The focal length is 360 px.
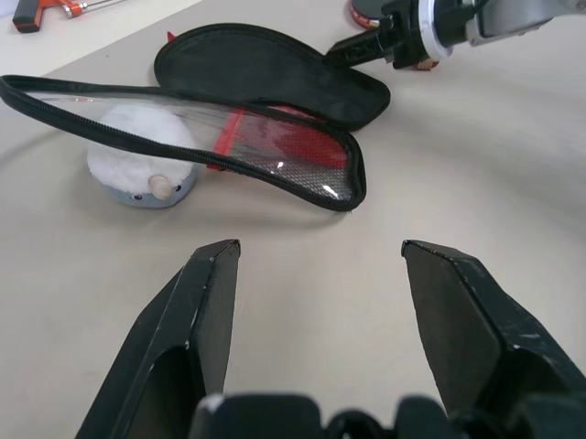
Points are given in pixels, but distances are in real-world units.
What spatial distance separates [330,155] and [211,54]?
0.185 meters

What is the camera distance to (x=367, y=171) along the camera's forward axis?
30.3 centimetres

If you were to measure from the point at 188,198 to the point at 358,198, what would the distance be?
5.04 inches

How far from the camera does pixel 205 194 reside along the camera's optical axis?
11.04 inches

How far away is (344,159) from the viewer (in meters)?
0.294

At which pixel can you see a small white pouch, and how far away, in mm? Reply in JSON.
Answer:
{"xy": [142, 165], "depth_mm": 240}

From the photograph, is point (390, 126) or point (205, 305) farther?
point (390, 126)

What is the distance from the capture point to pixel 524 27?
25.4 centimetres

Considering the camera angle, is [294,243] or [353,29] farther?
[353,29]

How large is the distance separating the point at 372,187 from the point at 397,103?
0.121 meters

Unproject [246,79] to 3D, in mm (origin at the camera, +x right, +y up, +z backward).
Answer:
(-46, 141, -356)

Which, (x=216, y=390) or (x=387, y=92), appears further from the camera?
(x=387, y=92)

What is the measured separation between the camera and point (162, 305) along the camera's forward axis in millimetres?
65

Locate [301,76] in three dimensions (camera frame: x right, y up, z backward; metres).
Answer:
(0.008, 0.146, -0.362)

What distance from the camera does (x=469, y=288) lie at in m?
0.068

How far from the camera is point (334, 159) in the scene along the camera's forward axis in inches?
11.58

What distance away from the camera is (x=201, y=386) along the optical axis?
0.206 feet

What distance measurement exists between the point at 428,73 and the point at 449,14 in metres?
0.131
